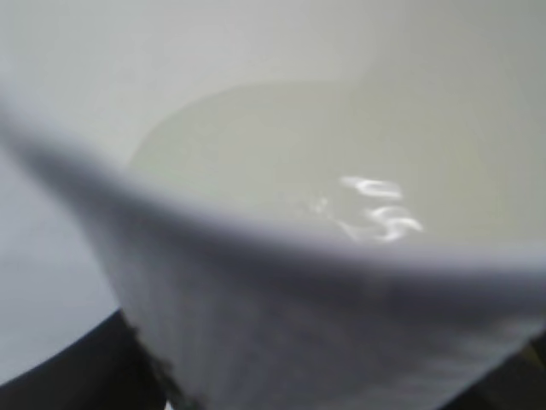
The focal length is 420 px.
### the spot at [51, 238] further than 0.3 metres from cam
Yes

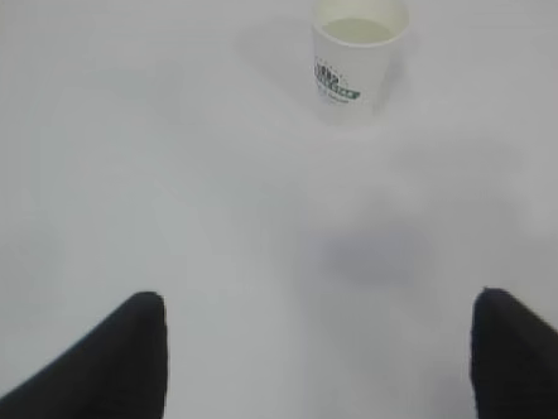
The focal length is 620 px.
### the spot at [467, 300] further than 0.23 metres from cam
Yes

